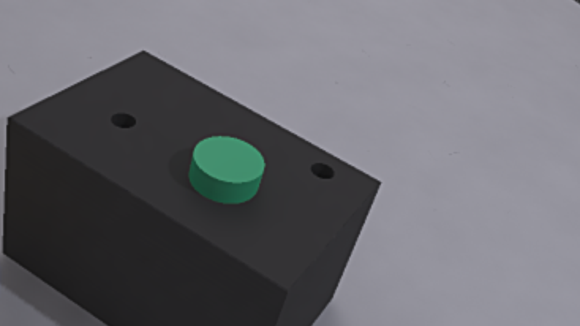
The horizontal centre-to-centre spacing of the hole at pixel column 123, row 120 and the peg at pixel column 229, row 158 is 2 inches.
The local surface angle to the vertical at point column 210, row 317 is 0 deg.
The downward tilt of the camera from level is 37 deg.
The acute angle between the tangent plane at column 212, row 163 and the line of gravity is 90 deg.
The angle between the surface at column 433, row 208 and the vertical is 90 deg.
